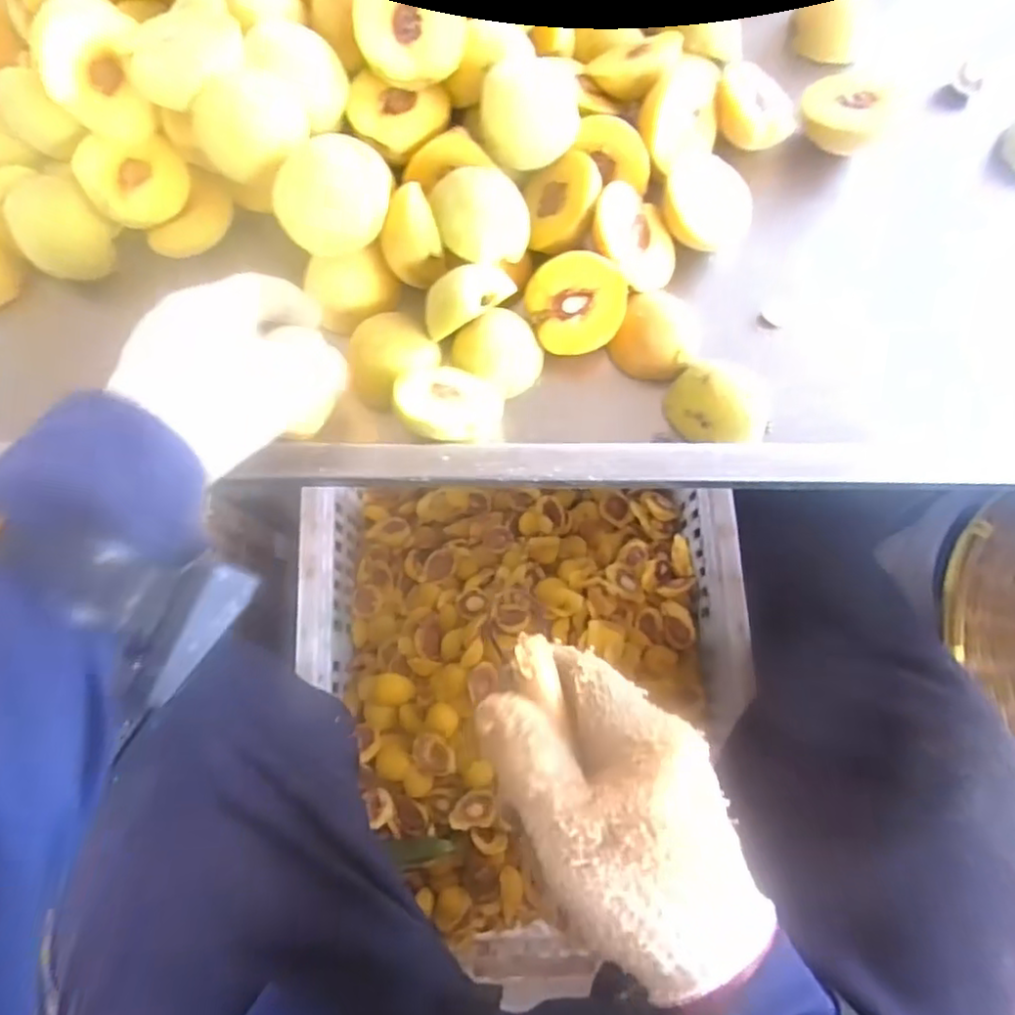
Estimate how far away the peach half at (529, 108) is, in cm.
43.2
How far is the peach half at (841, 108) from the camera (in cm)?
48.0
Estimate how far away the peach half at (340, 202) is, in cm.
41.4
